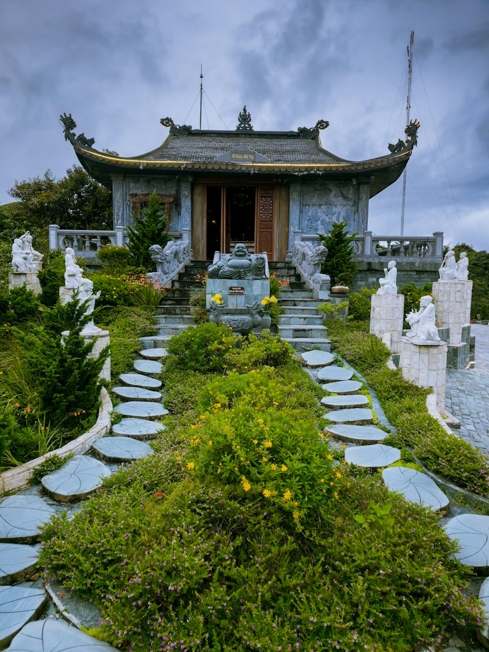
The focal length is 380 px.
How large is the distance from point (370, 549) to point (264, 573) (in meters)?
0.71

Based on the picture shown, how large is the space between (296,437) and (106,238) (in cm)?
1927

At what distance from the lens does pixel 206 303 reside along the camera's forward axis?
787 centimetres

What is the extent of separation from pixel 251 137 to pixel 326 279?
1086 centimetres

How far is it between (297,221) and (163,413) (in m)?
11.5

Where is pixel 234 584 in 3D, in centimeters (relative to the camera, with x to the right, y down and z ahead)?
(-6, 157, 229)

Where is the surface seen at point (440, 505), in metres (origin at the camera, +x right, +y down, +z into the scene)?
(1.68, 1.54, 3.23)

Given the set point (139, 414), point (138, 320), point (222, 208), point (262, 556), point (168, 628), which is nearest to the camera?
point (168, 628)

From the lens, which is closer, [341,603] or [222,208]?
[341,603]

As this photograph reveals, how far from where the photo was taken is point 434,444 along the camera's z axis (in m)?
4.06

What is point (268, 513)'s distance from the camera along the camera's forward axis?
269 cm

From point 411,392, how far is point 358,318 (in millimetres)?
4843

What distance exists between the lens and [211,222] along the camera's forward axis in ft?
57.1

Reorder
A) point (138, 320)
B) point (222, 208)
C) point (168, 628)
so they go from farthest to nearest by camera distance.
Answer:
point (222, 208) → point (138, 320) → point (168, 628)

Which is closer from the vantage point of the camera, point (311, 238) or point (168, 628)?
point (168, 628)

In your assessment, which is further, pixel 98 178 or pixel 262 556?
pixel 98 178

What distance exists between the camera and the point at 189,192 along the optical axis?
14578mm

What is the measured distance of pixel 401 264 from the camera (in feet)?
44.1

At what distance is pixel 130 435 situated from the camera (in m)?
4.38

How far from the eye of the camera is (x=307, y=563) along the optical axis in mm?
2500

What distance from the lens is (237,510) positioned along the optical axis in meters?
2.67

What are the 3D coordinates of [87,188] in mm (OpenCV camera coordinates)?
(-8950, -7851, 21453)

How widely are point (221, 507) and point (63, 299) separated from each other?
4619 mm
